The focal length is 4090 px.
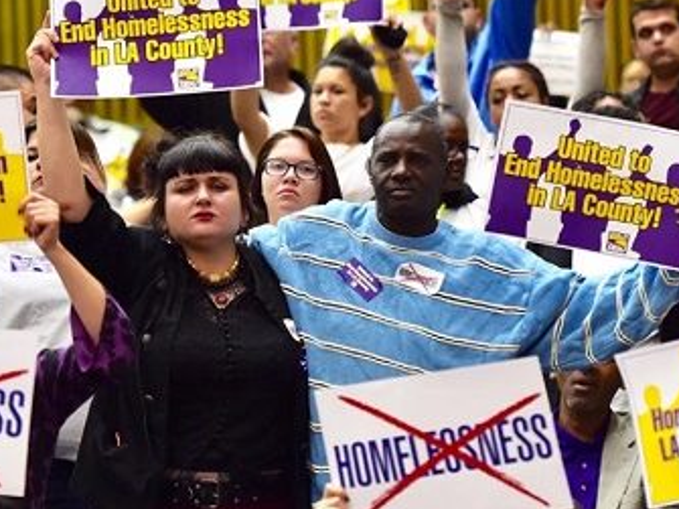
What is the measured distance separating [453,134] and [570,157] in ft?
9.35

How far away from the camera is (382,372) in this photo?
8.24 meters

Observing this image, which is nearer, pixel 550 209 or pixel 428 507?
pixel 428 507

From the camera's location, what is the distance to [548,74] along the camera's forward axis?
15.0 meters

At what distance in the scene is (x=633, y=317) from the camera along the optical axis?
8.34m

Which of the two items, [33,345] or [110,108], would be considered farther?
[110,108]

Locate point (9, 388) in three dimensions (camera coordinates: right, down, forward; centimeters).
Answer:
(-61, 25, 756)

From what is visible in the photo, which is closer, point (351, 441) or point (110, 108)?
point (351, 441)

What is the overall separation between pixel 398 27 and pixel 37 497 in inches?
199

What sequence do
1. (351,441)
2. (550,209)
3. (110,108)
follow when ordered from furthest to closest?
(110,108) > (550,209) > (351,441)

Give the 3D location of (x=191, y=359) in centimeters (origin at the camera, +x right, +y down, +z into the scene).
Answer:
(-30, 21, 819)

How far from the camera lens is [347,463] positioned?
24.1ft

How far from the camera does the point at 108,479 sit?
26.5 feet

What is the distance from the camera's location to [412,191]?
333 inches

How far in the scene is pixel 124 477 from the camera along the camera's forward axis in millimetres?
8035

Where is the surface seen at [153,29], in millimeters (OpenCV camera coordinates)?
(-427, -515, 9368)

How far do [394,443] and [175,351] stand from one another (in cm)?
89

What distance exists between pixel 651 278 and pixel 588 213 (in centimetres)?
38

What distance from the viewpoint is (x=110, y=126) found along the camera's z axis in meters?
16.4

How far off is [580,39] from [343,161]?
122 centimetres

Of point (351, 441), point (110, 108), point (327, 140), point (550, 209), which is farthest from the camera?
point (110, 108)

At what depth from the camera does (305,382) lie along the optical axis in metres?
8.32

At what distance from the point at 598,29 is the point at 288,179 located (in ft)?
10.1
